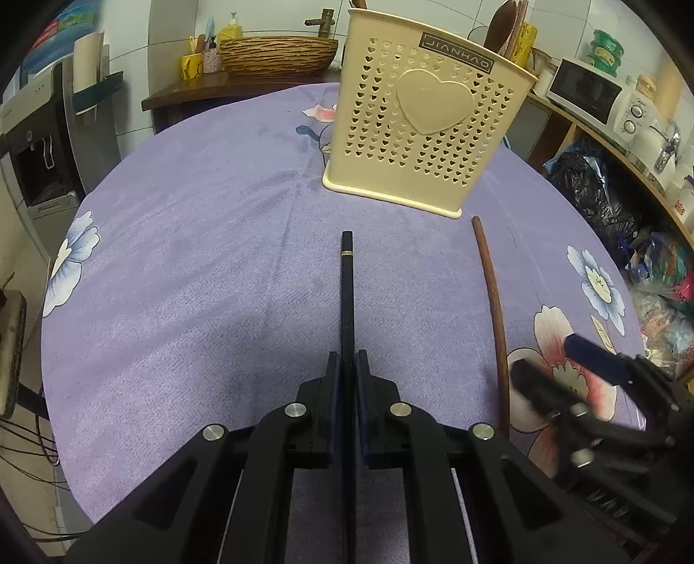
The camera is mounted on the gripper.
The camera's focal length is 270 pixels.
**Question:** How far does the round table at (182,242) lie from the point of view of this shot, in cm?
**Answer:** 15.4 centimeters

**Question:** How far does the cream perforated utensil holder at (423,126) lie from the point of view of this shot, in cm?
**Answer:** 16.1 centimeters

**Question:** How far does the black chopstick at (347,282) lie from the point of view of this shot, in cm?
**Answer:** 15.9 centimeters

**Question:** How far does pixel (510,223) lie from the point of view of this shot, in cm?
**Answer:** 25.2 centimeters

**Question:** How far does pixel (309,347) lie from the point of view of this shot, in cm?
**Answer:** 13.2 centimeters

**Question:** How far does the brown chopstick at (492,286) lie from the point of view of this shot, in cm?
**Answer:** 18.1 centimeters

